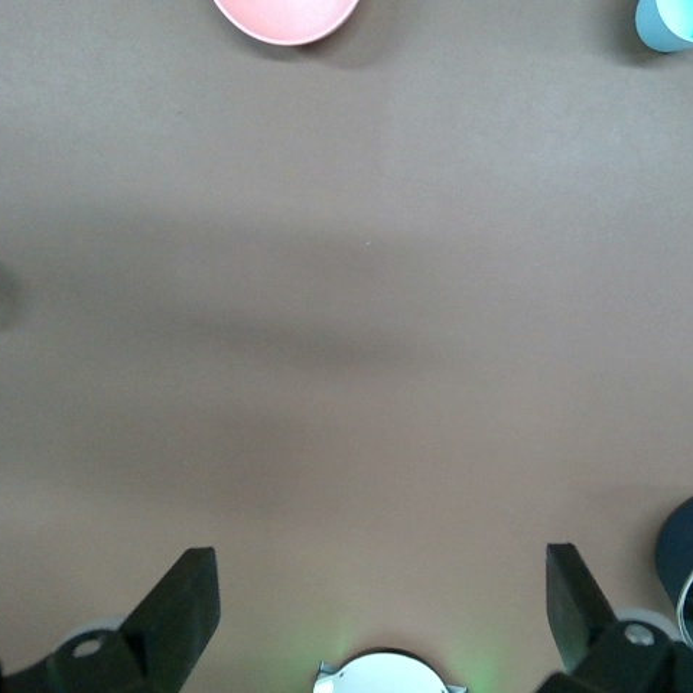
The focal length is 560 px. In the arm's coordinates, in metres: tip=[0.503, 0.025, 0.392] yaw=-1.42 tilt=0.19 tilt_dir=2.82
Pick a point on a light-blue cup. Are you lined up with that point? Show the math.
Light-blue cup: at (669, 25)
Where the gripper would land: (441, 292)
Gap right in the picture ≈ 0.176 m
Gap up in the picture ≈ 0.218 m
Picture right, in the arm's axes = (cos(yaw), sin(yaw)) = (cos(-1.42), sin(-1.42)) = (0.150, -0.989)
Picture up, in the arm's axes = (-sin(yaw), cos(yaw)) = (0.989, 0.150)
Move = gap right * picture right + gap up * picture up = 0.176 * (0.150, -0.989) + 0.218 * (0.989, 0.150) = (0.242, -0.141) m
Target = tip + move = (0.503, 0.025) + (0.242, -0.141) = (0.745, -0.116) m
Length of the move = sqrt(0.242^2 + (-0.141)^2) = 0.280 m
Lined up (within 0.02 m)? 0.280 >= 0.02, so no
